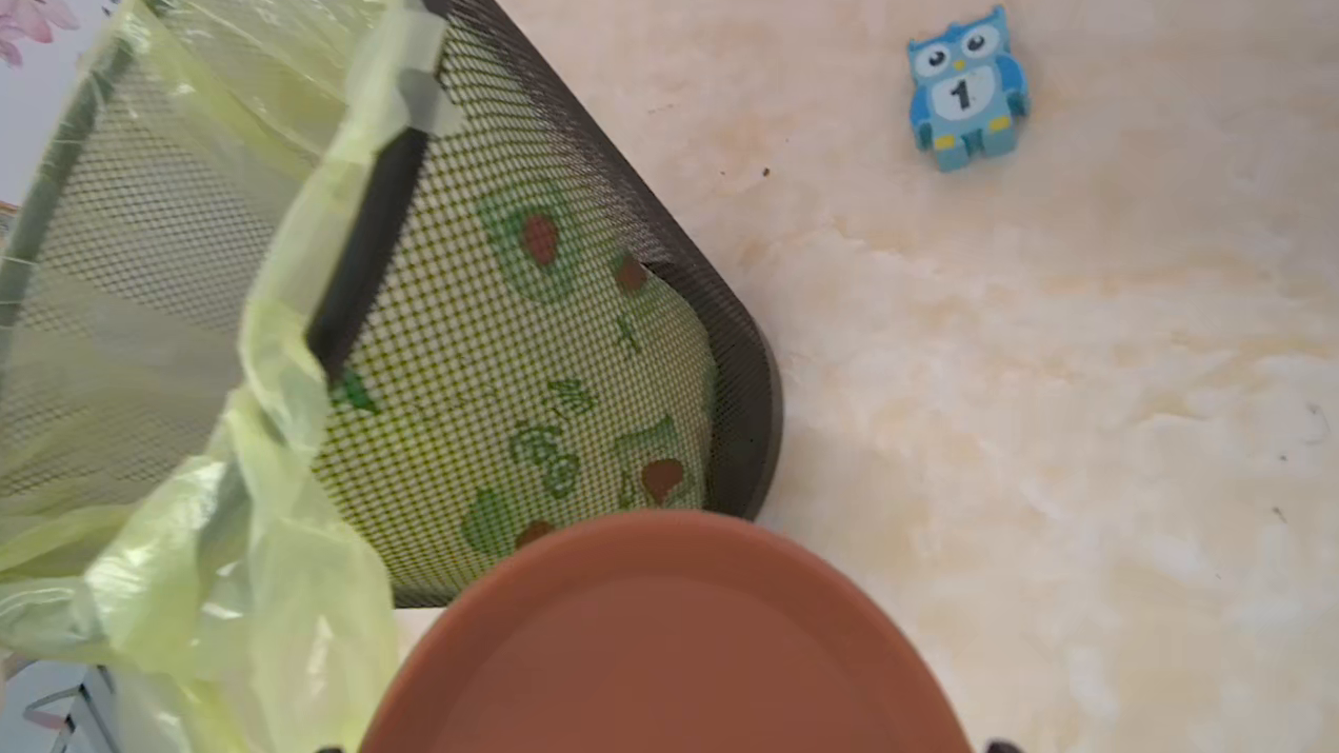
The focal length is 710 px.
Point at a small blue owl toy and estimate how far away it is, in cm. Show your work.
Pixel: (966, 71)
Opposite edges: (946, 30), (983, 154)
Apparent size = sqrt((983 - 946)^2 + (154 - 30)^2) = 129 px
Actual size: about 6.7 cm
Distance from the camera = focal length * actual size / apparent size = 710 * 6.7 / 129 = 36.9 cm
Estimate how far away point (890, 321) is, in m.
0.361
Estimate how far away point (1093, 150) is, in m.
0.331
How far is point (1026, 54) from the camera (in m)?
0.360
